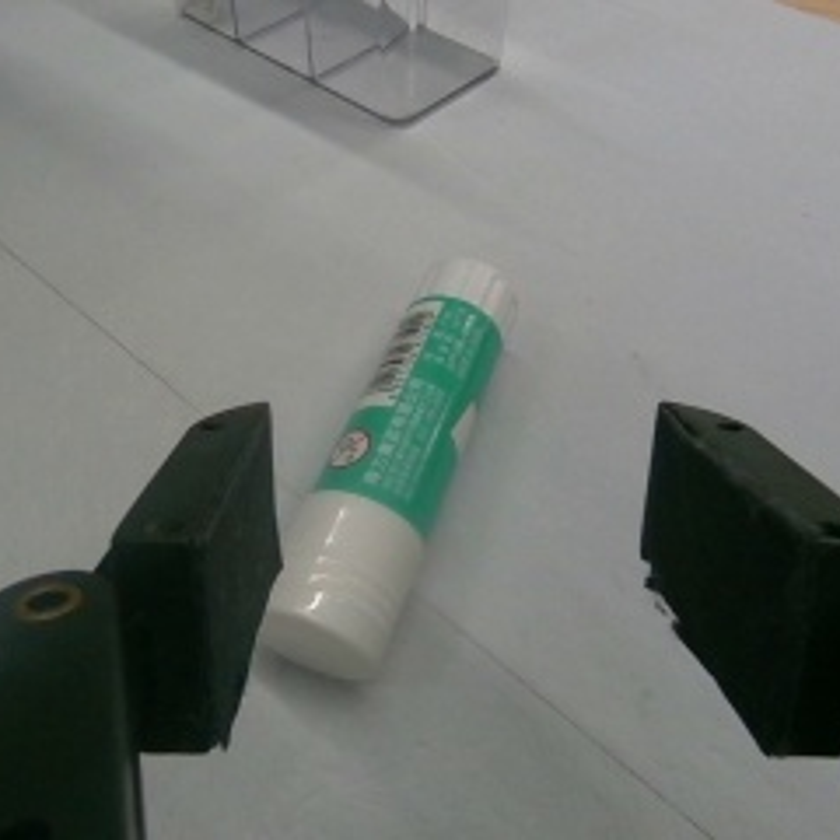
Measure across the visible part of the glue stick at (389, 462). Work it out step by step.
Actual span ~ 2.3 cm
Edges: (339, 442), (446, 485)
Span in the image = sqrt((446 - 339)**2 + (485 - 442)**2) = 115 px
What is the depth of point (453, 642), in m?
0.15
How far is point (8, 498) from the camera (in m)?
0.17
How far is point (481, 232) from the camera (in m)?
0.23
